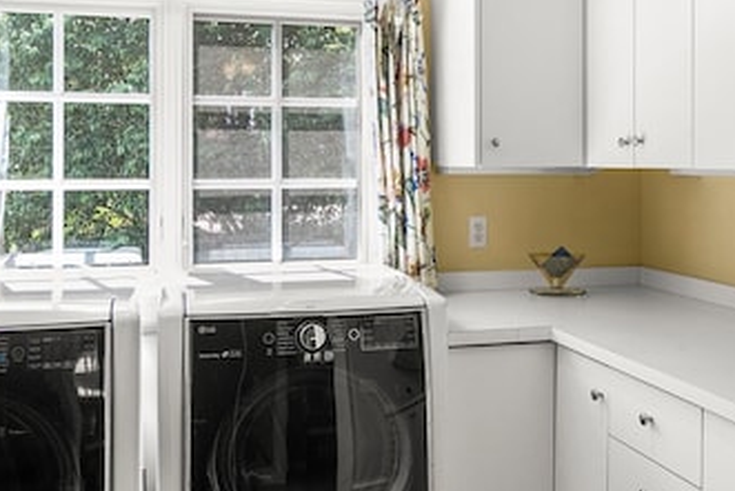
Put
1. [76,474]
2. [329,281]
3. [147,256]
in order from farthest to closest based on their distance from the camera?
[147,256] → [329,281] → [76,474]

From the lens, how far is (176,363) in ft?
7.79

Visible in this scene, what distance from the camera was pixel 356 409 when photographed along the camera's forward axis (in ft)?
8.02

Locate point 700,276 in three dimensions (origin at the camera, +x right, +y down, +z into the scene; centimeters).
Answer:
(110, 10, 316)

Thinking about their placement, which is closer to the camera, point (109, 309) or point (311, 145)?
point (109, 309)

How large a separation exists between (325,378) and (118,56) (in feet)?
4.47

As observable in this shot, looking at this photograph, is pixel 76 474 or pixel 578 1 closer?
pixel 76 474

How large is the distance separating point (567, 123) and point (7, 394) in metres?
1.75

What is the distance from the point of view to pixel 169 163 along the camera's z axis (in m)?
3.20

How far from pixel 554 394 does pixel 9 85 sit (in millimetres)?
1876

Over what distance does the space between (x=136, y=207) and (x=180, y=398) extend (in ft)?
3.32

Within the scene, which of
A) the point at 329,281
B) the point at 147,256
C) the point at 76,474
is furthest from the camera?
the point at 147,256

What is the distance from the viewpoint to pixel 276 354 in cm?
241

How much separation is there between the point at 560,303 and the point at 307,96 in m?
1.09

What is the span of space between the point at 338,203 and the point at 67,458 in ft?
4.44

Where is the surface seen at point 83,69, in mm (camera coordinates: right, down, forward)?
(-878, -548, 3146)

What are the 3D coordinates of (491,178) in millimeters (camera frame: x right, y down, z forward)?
(437, -234, 3422)

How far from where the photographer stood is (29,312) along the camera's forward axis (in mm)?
2311

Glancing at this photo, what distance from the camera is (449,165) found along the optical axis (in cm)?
322

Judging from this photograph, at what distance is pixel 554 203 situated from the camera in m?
3.49

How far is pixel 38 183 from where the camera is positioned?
10.3 feet

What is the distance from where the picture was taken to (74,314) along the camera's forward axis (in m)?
2.33

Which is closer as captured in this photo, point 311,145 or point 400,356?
point 400,356
